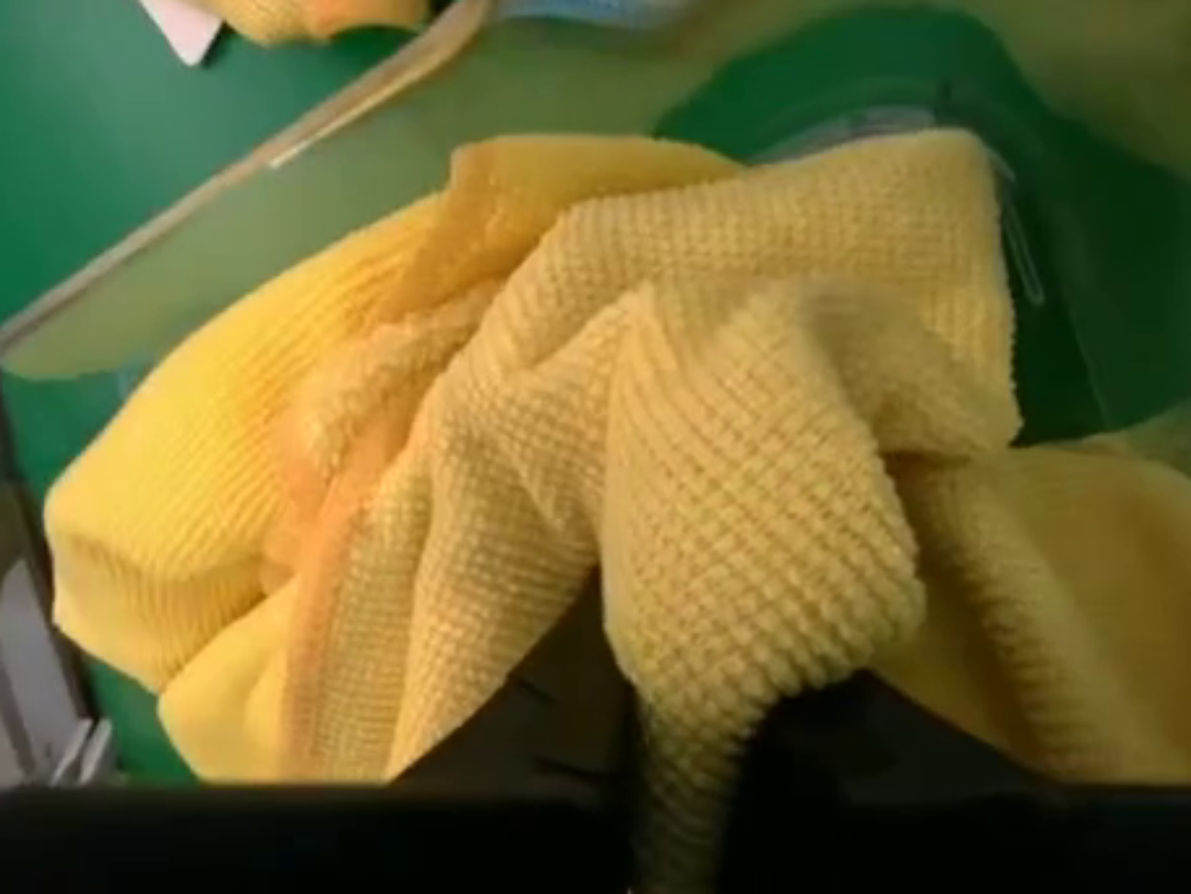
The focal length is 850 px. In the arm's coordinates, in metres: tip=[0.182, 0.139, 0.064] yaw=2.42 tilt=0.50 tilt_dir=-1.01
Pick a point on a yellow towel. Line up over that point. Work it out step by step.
Yellow towel: pixel (723, 652)
Where the gripper would land: (789, 500)
Error right in the image ≈ 0.018 m (measured in the arm's xy plane; from this camera angle, the point appears left of the landing spot)
Error up in the image ≈ 0.012 m (measured in the arm's xy plane; from this camera angle, the point appears below the landing spot)
Image right, in the arm's axes = (cos(yaw), sin(yaw)) = (cos(2.42), sin(2.42)) = (-0.751, 0.661)
Image up, in the arm's axes = (-sin(yaw), cos(yaw)) = (-0.661, -0.751)
Move = error right × image right + error up × image up = 0.018 × (-0.751, 0.661) + 0.012 × (-0.661, -0.751) = (-0.021, 0.003) m
Target = tip + move = (0.182, 0.139) + (-0.021, 0.003) = (0.161, 0.142) m
Length of the move = √((-0.021)² + 0.003²) = 0.021 m
Lined up to begin with (within 0.02 m)? 0.021 ≥ 0.02, so no
